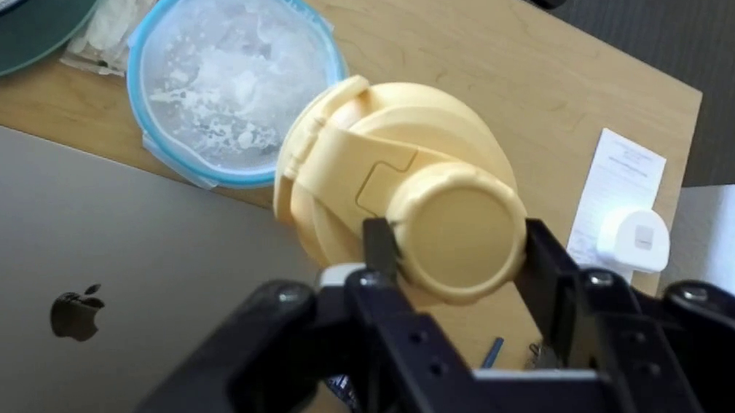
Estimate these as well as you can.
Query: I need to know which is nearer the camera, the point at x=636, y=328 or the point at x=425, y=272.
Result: point at x=636, y=328
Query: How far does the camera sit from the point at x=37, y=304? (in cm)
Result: 41.1
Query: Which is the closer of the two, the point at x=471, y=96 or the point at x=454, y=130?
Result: point at x=454, y=130
